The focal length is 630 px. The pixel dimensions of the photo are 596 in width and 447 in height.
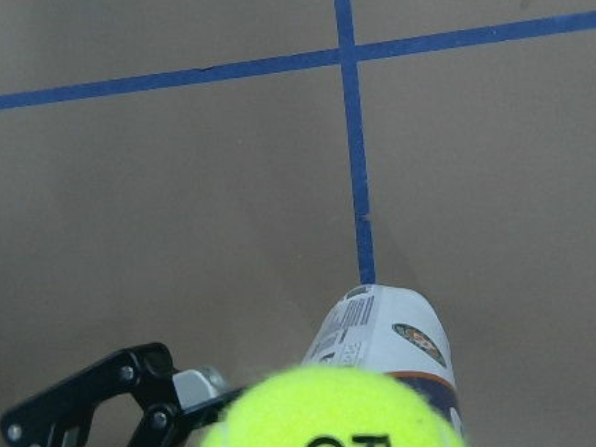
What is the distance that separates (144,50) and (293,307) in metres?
0.201

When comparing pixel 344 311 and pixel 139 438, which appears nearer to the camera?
pixel 139 438

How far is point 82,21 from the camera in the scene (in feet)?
1.410

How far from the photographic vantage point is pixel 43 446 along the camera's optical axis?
0.222m

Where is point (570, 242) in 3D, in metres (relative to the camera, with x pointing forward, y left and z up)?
(0.379, -0.161, -0.011)

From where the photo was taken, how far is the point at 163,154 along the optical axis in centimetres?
42.6

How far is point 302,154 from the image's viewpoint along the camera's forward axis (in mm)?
407

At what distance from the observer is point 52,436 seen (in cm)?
22.3

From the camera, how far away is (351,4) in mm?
393

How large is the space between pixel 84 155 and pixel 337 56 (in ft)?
0.620

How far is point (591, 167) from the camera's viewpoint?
37.3 cm

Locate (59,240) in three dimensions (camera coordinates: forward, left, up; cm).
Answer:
(44.8, 17.0, -1.2)

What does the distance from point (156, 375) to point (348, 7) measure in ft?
0.884

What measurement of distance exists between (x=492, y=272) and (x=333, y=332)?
15.3 cm

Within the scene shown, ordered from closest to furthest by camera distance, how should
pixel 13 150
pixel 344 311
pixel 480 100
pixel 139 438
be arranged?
pixel 139 438 → pixel 344 311 → pixel 480 100 → pixel 13 150

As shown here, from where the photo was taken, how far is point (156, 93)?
16.68 inches

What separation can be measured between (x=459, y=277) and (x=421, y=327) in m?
0.124

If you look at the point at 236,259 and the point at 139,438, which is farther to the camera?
the point at 236,259

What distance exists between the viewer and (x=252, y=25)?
0.406 m

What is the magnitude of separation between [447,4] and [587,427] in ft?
0.874

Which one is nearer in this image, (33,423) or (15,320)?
(33,423)

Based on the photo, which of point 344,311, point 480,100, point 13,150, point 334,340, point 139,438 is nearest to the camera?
point 139,438

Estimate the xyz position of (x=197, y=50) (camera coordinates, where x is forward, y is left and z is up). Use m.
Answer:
(0.415, 0.067, 0.116)
